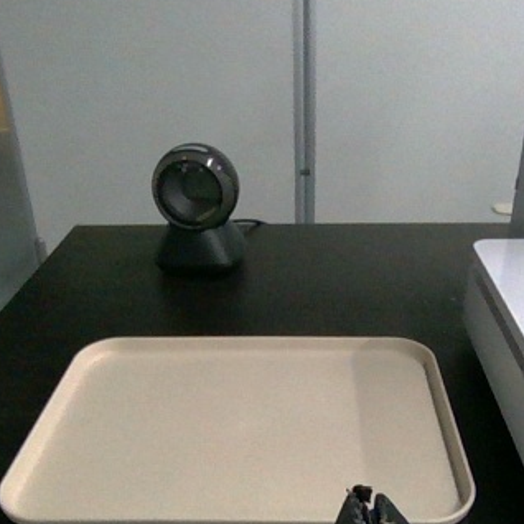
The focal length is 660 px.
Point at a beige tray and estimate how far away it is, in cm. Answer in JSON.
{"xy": [160, 434], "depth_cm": 48.6}
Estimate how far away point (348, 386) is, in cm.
53.2
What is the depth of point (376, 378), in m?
0.540
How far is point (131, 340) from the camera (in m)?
0.582
